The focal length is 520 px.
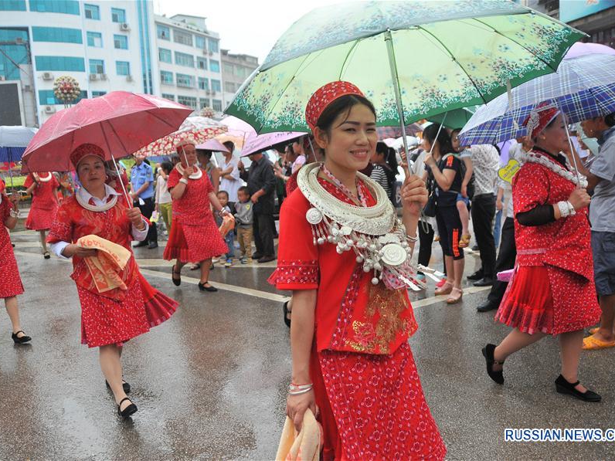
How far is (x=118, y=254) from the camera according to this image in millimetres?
3500

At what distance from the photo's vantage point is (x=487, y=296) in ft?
18.9

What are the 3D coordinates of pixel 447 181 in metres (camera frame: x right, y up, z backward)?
(1.45, 0.51, -5.36)

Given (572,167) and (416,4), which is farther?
(572,167)

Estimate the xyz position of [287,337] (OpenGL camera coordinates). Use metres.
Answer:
(-0.19, -1.02, -4.92)

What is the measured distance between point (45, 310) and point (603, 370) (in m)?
5.97

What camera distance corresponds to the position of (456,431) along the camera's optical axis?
3106 millimetres

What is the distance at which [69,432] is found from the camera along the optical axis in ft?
11.1

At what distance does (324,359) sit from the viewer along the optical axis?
6.14 ft

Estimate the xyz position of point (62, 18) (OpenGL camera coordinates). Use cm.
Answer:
(-2654, 2299, -5549)

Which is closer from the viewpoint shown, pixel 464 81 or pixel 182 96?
pixel 464 81

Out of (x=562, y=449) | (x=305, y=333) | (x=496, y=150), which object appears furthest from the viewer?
(x=496, y=150)

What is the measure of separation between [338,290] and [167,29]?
239 ft

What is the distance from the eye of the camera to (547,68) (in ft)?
7.91

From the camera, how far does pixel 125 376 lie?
4.24m

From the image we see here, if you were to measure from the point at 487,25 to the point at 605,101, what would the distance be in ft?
5.82

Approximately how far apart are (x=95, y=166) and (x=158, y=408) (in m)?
1.77

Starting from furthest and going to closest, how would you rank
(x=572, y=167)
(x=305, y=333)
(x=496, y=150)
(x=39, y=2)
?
1. (x=39, y=2)
2. (x=496, y=150)
3. (x=572, y=167)
4. (x=305, y=333)

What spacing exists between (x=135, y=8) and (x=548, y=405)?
69.0m

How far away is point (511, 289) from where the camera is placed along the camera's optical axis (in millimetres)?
3460

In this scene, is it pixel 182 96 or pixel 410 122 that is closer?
pixel 410 122

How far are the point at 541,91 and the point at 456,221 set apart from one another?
266 centimetres

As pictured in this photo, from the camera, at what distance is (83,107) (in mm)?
3625
